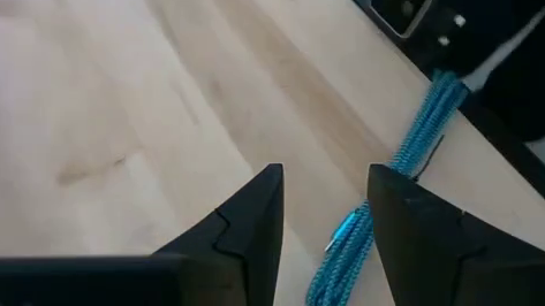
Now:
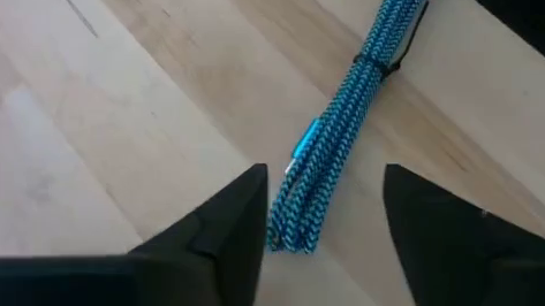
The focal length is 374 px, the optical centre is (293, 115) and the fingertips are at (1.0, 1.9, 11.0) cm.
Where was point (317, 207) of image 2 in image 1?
[348, 280]
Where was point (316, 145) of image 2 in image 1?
[352, 233]
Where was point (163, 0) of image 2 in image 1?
[247, 104]
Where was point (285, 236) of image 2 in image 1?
[322, 298]
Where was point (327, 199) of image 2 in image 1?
[356, 275]
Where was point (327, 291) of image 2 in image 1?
out of view
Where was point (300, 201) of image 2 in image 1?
[336, 274]
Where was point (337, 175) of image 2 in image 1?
[364, 257]
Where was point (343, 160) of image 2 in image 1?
[370, 247]
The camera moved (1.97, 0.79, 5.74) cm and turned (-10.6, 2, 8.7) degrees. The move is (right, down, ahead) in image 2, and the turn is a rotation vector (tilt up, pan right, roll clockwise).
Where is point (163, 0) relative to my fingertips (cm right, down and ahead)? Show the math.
Match in image 1: (247, 104)
Lens distortion: small
Corrected for the turn = (247, 104) rotated by (10.6, -2, -8.7) degrees = (226, 42)
Parallax in x = 226 − 163 = 63 px
Pixels from centre = 226 − 293 = -67 px
Depth = (focal length × move right − pixels from centre × move ahead) ÷ parallax = (374 × 1.97 − (-67) × 5.74) ÷ 63 = (736.78 − (-384.58)) ÷ 63 = 1121.36 ÷ 63 = 17.8 cm
Right of the camera = (x − centre x) × depth ÷ focal length = (163 − 293) × 17.8 ÷ 374 = -6.2 cm
Down from the camera = (y − centre y) × depth ÷ focal length = (0 − 115) × 17.8 ÷ 374 = -5.5 cm
Offset = (right, down, depth) − fingertips = (-6.2, -5.5, 17.8) − (1.0, 1.9, 11.0) = (-7.2, -7.4, 6.8) cm
Would the fingertips close on that exact spot? no
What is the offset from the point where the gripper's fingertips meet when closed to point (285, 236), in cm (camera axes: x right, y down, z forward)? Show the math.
Match in image 1: (322, 298)
Lens distortion: small
Corrected for the turn = (322, 298) rotated by (10.6, -2, -8.7) degrees = (328, 213)
Parallax in x = 328 − 285 = 43 px
Pixels from centre = 328 − 293 = 35 px
Depth = (focal length × move right − pixels from centre × move ahead) ÷ parallax = (374 × 1.97 − 35 × 5.74) ÷ 43 = (736.78 − 200.9) ÷ 43 = 535.88 ÷ 43 = 12.5 cm
Right of the camera = (x − centre x) × depth ÷ focal length = (285 − 293) × 12.5 ÷ 374 = -0.3 cm
Down from the camera = (y − centre y) × depth ÷ focal length = (236 − 115) × 12.5 ÷ 374 = 4.0 cm
Offset = (right, down, depth) − fingertips = (-0.3, 4.0, 12.5) − (1.0, 1.9, 11.0) = (-1.3, 2.1, 1.5) cm
Would the fingertips close on that exact spot? no
